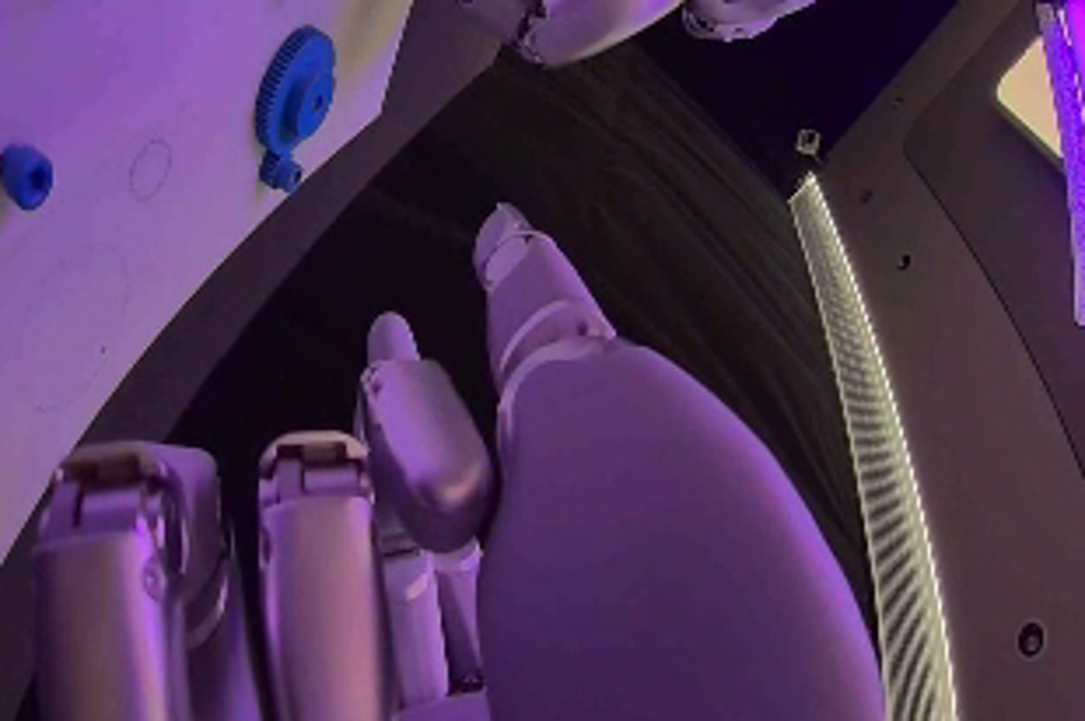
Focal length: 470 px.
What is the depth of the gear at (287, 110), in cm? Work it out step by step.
Actual size ≈ 6.1 cm
Edge pixels: (267, 151), (324, 36)
Size in pixels = √((324 − 267)² + (151 − 36)²) = 128 px
Depth = focal length × actual size / size in pixels = 470 × 6.1 / 128 = 22.4 cm
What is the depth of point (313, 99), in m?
0.23
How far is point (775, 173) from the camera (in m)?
2.44
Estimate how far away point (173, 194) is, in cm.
17.9
